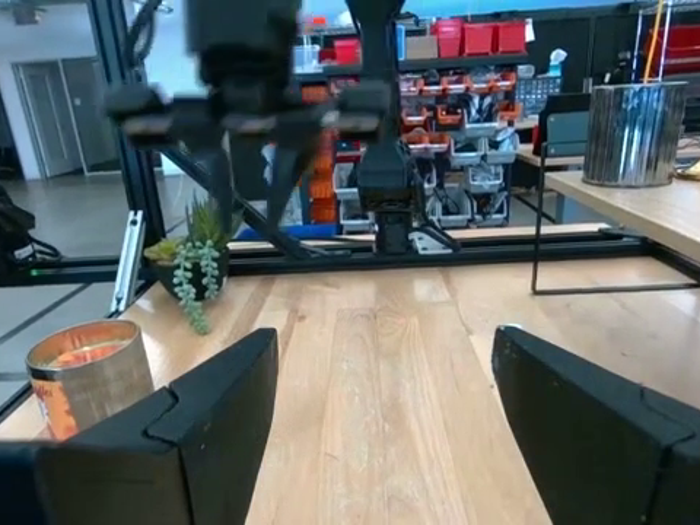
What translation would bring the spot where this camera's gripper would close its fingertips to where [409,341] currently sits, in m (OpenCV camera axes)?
(0.053, 0.063, 0.385)

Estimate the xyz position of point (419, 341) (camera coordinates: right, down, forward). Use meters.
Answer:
(0.071, 0.082, 0.493)

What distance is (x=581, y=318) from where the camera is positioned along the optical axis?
51.7 centimetres

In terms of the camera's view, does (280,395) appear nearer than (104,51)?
Yes

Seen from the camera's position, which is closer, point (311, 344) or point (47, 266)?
point (311, 344)

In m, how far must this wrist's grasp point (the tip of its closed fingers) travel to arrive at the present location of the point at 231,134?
0.245

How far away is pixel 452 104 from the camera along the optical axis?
2241 millimetres

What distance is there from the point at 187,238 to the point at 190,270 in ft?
0.151

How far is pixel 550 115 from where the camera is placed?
88.23 inches

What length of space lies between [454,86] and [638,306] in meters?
1.859

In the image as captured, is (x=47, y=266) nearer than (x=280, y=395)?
No

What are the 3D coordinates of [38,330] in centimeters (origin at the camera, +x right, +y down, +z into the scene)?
(-169.6, 37.0, 251.3)

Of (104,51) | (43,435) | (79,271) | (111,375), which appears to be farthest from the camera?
(79,271)

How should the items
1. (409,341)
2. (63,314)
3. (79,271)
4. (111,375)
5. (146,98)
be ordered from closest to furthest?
(146,98)
(111,375)
(409,341)
(79,271)
(63,314)

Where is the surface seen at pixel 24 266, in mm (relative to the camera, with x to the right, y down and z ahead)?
(-505, 6, 714)

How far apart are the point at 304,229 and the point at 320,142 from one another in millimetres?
2506

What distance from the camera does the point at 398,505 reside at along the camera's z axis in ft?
0.971

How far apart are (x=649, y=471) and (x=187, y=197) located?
64.5 centimetres

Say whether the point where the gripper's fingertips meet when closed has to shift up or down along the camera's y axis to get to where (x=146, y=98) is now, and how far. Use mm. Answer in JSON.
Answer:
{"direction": "up", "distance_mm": 121}

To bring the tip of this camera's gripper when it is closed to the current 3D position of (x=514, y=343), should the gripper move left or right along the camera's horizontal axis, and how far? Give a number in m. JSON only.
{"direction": "right", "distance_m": 0.026}

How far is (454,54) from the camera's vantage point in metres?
2.143

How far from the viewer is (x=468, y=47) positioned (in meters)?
2.136

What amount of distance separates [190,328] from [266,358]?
0.494 m

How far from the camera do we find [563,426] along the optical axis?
7.9cm

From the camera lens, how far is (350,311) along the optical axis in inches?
22.61

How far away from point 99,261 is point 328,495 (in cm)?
59.3

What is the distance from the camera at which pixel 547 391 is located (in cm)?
8.4
